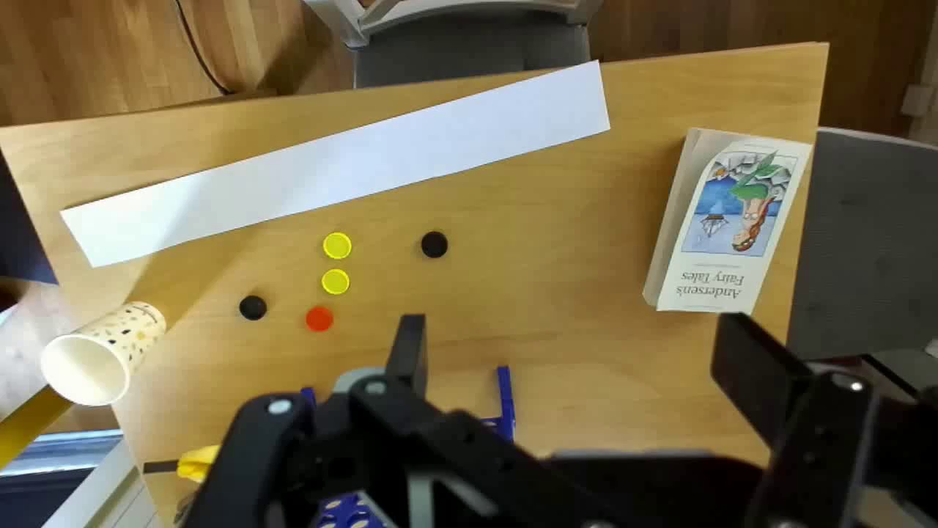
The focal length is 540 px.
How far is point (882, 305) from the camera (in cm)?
97.5
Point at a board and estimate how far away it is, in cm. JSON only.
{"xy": [505, 411], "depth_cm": 66.9}
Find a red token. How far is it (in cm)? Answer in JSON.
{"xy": [319, 318], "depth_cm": 68.1}
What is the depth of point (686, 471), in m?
0.092
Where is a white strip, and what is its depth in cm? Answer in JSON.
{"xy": [352, 165], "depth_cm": 60.8}
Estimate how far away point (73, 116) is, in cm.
133.1
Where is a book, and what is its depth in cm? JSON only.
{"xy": [725, 227], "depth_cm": 57.2}
